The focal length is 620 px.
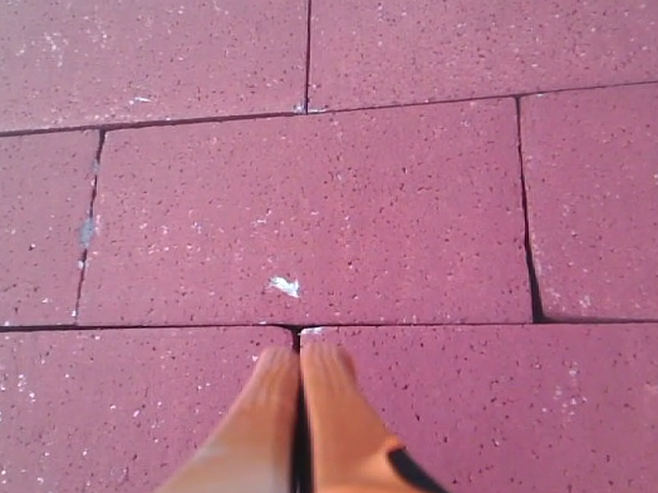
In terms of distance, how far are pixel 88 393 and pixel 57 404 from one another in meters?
0.018

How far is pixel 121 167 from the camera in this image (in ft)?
1.177

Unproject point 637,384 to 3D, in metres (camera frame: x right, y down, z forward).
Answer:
(0.132, 0.059, 0.275)

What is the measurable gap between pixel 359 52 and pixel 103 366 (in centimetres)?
22.1

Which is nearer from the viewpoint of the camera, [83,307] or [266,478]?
[266,478]

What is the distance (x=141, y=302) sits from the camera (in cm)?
33.3

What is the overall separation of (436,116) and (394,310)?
106mm

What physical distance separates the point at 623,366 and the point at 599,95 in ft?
0.435

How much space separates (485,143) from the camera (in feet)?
1.047

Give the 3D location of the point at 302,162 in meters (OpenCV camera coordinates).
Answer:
(-0.015, -0.046, 0.337)

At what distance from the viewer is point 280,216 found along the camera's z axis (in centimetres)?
33.1

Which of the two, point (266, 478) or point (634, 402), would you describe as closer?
point (266, 478)

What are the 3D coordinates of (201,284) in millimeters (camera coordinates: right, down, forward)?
(-68, 20, 329)

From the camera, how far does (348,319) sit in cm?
30.9

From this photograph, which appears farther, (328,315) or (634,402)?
(328,315)

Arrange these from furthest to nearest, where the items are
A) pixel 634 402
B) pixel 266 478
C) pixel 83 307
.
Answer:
pixel 83 307 → pixel 634 402 → pixel 266 478

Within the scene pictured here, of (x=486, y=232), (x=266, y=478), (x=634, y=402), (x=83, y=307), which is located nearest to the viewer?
(x=266, y=478)

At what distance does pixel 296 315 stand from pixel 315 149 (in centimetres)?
9.2

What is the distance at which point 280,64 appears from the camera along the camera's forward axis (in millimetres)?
355

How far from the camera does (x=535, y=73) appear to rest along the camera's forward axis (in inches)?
12.75

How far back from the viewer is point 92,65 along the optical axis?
0.382 m

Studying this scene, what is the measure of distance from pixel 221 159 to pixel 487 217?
0.488ft

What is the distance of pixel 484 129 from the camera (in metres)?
0.321
